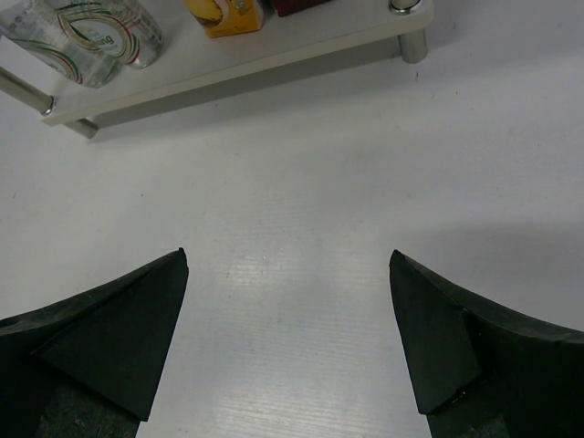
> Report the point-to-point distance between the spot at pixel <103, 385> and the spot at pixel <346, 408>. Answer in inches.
9.6 in
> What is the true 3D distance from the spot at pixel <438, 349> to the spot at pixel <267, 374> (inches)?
10.2 in
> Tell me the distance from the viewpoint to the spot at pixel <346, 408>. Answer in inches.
11.3 in
